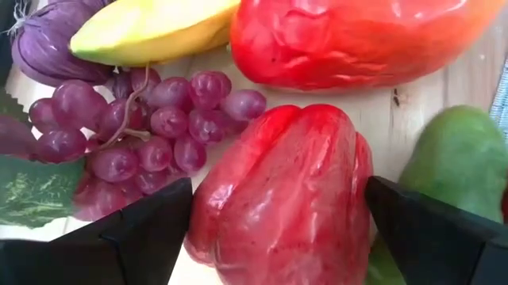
### If the red bell pepper at pixel 279,229 were packed so it is in the same image column as the yellow-green fruit at pixel 141,32, would that mean pushing it left?
yes

### Which side of the red bell pepper at pixel 279,229 is the inner side, facing the yellow-green fruit at pixel 141,32, in the image, right or left?
left

